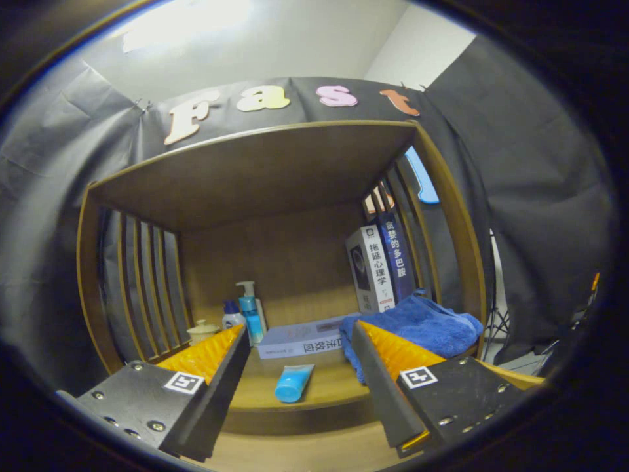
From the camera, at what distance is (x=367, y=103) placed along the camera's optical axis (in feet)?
2.77

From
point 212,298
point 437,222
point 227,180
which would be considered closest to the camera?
point 227,180

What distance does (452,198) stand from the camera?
0.857ft

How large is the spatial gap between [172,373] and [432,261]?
1.306 feet

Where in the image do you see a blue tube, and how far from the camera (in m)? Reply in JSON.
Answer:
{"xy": [293, 383], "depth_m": 0.208}

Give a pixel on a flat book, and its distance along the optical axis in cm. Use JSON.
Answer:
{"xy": [302, 339], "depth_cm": 39.2}

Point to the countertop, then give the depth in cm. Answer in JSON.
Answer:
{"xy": [328, 386], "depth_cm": 23.1}

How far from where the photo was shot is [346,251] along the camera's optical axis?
1.905ft

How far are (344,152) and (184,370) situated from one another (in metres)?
0.40

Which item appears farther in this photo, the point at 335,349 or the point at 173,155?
the point at 335,349

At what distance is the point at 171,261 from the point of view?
0.55 meters

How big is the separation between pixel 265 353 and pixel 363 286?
0.909 feet

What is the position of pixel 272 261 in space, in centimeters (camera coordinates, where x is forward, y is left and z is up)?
(57.2, 11.5, -8.0)

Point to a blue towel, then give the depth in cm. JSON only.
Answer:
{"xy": [427, 326], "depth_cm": 25.4}

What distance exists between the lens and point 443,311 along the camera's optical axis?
0.926 ft

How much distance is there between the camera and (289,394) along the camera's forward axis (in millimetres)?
192

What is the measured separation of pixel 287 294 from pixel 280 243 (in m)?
0.16

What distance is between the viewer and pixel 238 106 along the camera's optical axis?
778 millimetres

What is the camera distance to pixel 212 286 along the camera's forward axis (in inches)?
21.65

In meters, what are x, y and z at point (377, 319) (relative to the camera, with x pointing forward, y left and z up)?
(0.335, -0.112, -0.164)

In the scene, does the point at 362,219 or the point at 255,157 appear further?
the point at 362,219
